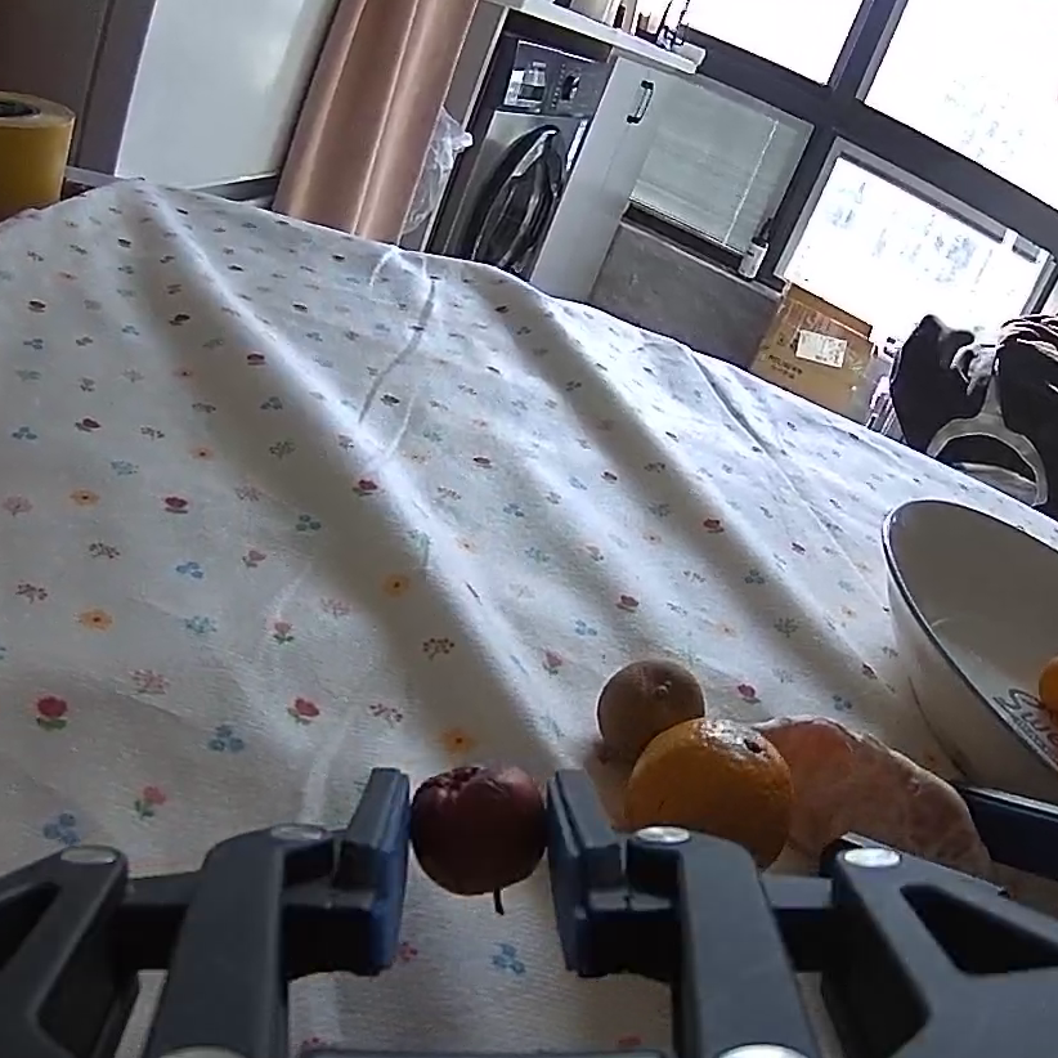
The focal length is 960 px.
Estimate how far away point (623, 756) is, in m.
0.232
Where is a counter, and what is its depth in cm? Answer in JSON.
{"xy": [44, 532], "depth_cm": 22.8}
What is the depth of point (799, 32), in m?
2.444
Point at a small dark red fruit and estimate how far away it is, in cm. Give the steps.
Pixel: (478, 824)
Opposite edges: (478, 767), (478, 896)
Size in pixels = 896 - 767 = 129 px
Actual size: about 2.0 cm
Distance = focal length * actual size / size in pixels = 960 * 2.0 / 129 = 14.9 cm
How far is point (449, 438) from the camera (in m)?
0.348
